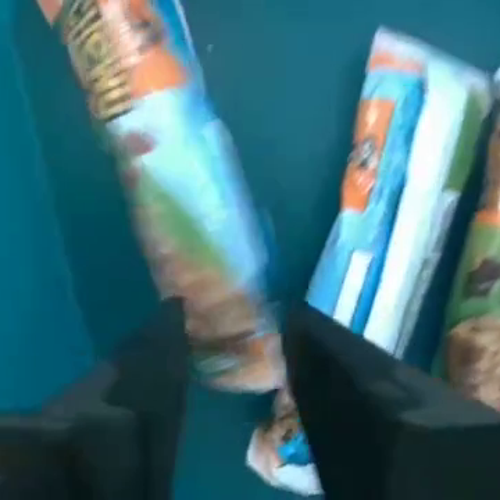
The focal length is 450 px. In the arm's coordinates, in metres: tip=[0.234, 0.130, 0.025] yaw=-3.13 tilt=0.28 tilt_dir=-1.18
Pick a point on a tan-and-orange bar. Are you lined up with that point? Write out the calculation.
Tan-and-orange bar: at (231, 346)
Where the gripper would land: (240, 317)
Offset right in the picture ≈ -0.002 m
Offset up in the picture ≈ -0.008 m
Picture right, in the arm's axes = (cos(yaw), sin(yaw)) = (cos(-3.13), sin(-3.13)) = (-1.000, -0.012)
Picture up, in the arm's axes = (-sin(yaw), cos(yaw)) = (0.012, -1.000)
Move = offset right * picture right + offset up * picture up = -0.002 * (-1.000, -0.012) + (-0.008) * (0.012, -1.000) = (0.002, 0.008) m
New position = tip + move = (0.234, 0.130) + (0.002, 0.008) = (0.236, 0.138) m
Distance to move = sqrt(0.002^2 + 0.008^2) = 0.008 m
Lined up (within 0.02 m)? 0.008 < 0.02, so yes
